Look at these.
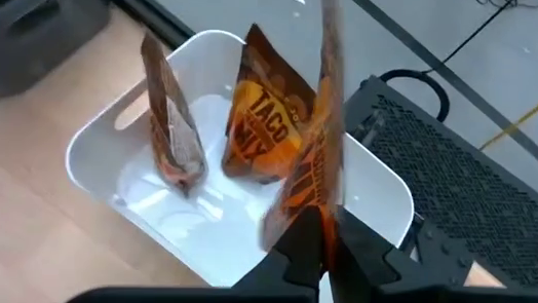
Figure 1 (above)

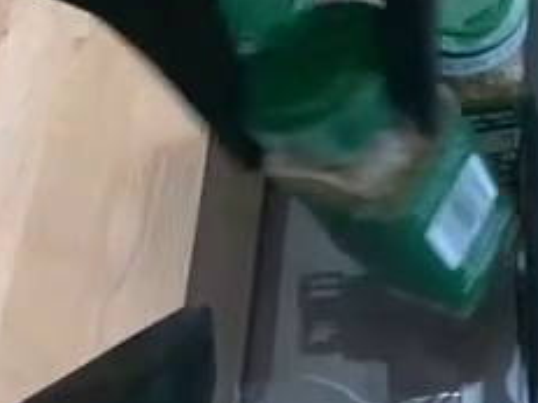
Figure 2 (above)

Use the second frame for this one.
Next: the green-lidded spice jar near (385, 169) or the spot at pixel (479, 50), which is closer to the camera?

The green-lidded spice jar near (385, 169)

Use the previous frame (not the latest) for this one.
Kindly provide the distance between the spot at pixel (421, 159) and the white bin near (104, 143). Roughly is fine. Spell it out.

Sixty-one centimetres

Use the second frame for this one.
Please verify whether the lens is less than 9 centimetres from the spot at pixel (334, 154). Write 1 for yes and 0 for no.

0

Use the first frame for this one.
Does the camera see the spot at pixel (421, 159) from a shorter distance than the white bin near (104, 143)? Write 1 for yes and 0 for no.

0

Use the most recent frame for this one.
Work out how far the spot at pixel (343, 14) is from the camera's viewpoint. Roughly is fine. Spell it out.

Nineteen centimetres

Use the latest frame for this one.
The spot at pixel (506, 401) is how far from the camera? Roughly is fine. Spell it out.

Thirty centimetres

